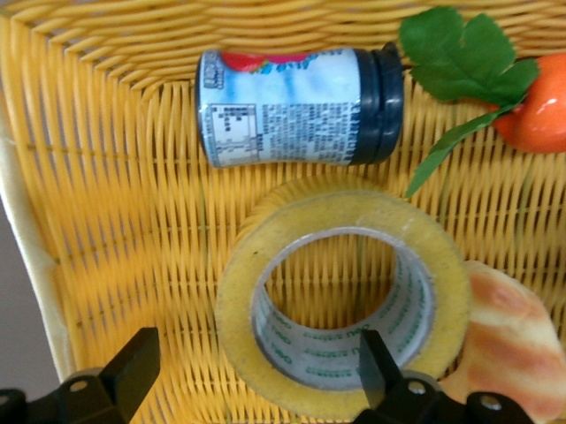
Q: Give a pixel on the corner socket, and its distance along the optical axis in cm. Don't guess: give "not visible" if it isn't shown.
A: not visible
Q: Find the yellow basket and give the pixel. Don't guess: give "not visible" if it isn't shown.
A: column 105, row 176
